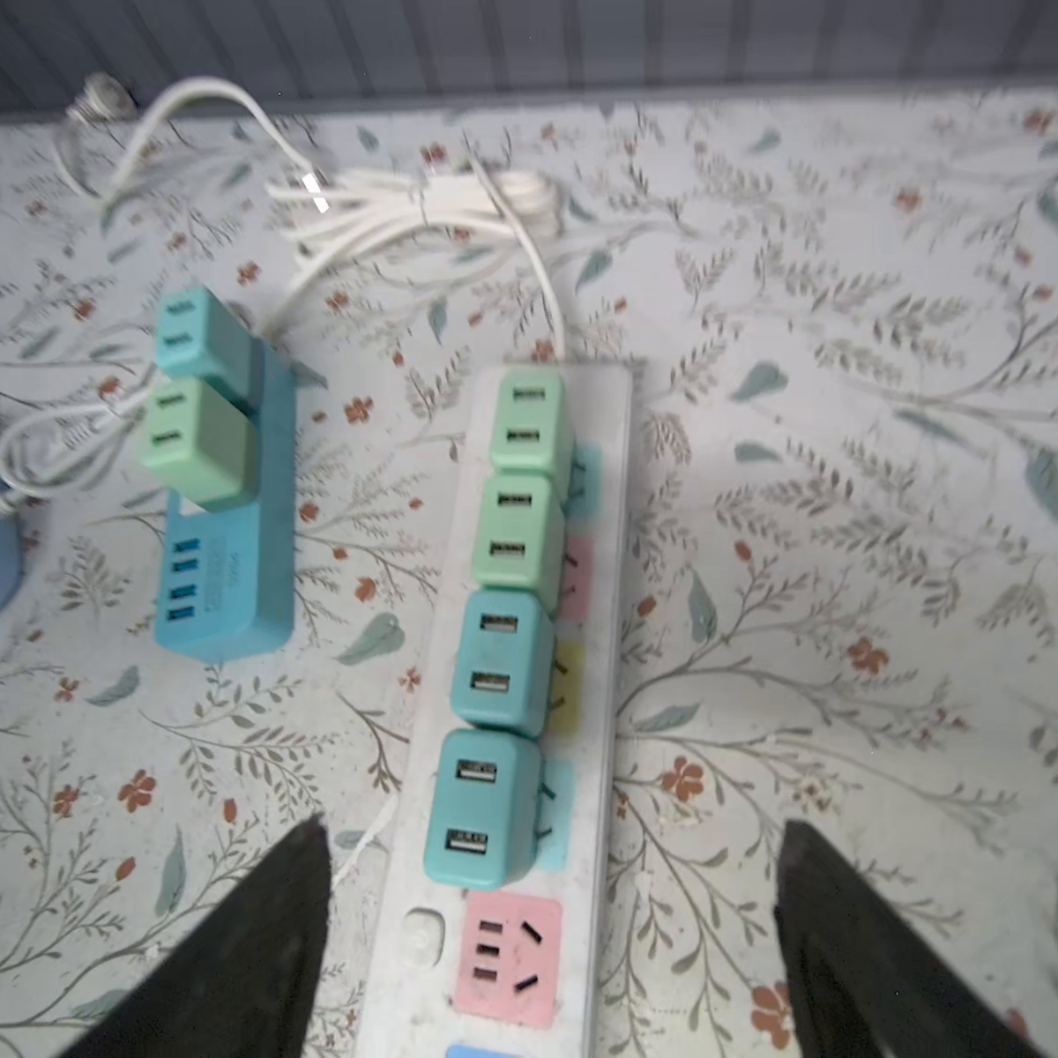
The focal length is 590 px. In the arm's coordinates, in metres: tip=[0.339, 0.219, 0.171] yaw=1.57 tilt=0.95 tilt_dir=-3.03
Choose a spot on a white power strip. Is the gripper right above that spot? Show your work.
White power strip: at (518, 1008)
Where the gripper would land: (605, 844)
Offset right in the picture ≈ -0.030 m
Offset up in the picture ≈ -0.044 m
Picture right, in the arm's axes = (cos(yaw), sin(yaw)) = (cos(1.57), sin(1.57)) = (0.001, 1.000)
Picture up, in the arm's axes = (-sin(yaw), cos(yaw)) = (-1.000, 0.001)
Move = offset right * picture right + offset up * picture up = -0.030 * (0.001, 1.000) + (-0.044) * (-1.000, 0.001) = (0.044, -0.030) m
New position = tip + move = (0.339, 0.219) + (0.044, -0.030) = (0.383, 0.189) m
Length of the move = sqrt(0.044^2 + (-0.030)^2) = 0.053 m
Lined up (within 0.02 m)? 0.053 >= 0.02, so no
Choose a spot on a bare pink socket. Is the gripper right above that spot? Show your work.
Bare pink socket: at (508, 957)
Where the gripper would land: (605, 844)
Offset right in the picture ≈ -0.034 m
Offset up in the picture ≈ -0.031 m
Picture right, in the arm's axes = (cos(yaw), sin(yaw)) = (cos(1.57), sin(1.57)) = (0.001, 1.000)
Picture up, in the arm's axes = (-sin(yaw), cos(yaw)) = (-1.000, 0.001)
Move = offset right * picture right + offset up * picture up = -0.034 * (0.001, 1.000) + (-0.031) * (-1.000, 0.001) = (0.031, -0.034) m
New position = tip + move = (0.339, 0.219) + (0.031, -0.034) = (0.370, 0.185) m
Length of the move = sqrt(0.031^2 + (-0.034)^2) = 0.046 m
Lined up (within 0.02 m)? 0.046 >= 0.02, so no
